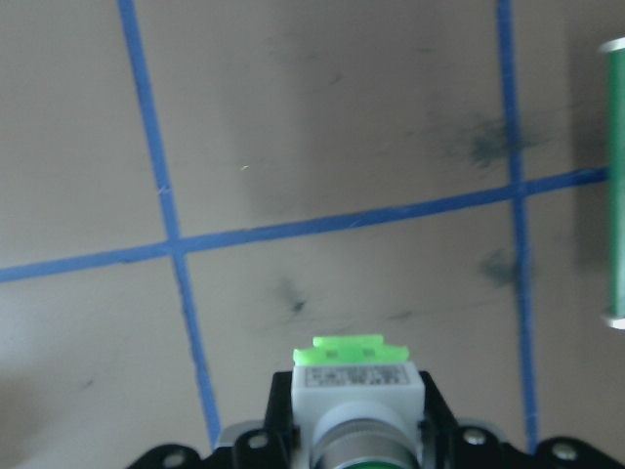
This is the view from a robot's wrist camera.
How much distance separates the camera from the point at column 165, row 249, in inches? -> 12.5 inches.
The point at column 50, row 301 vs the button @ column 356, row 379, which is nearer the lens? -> The button @ column 356, row 379.
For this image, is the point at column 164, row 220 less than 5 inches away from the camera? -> No.
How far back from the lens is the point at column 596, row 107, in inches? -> 12.0 inches.
